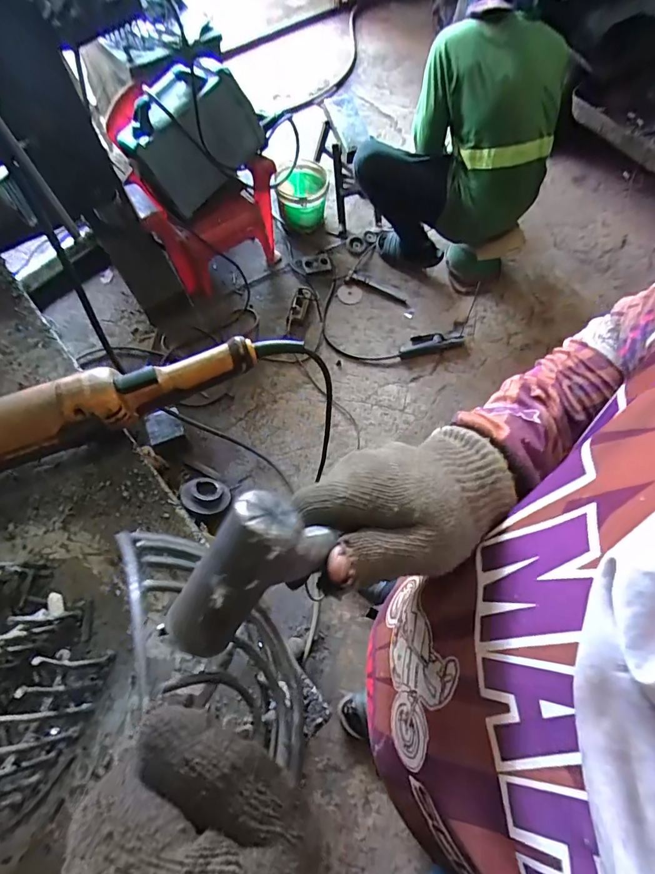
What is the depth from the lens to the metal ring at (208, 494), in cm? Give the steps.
Edges: (179, 496), (232, 496)
Actual size parallel to the image plane ≈ 15.2 cm
Size in pixels = 232 - 179 = 53 px
Focal length ≈ 450 px
Depth = focal length · actual size / size in pixels = 450 · 15.2 / 53 = 129.1 cm
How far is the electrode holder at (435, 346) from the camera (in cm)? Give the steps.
Edges: (398, 352), (464, 339)
Actual size parallel to the image plane ≈ 23.7 cm
Size in pixels = √((464 - 398)² + (352 - 339)²) = 67 px
Depth = focal length · actual size / size in pixels = 450 · 23.7 / 67 = 159.2 cm
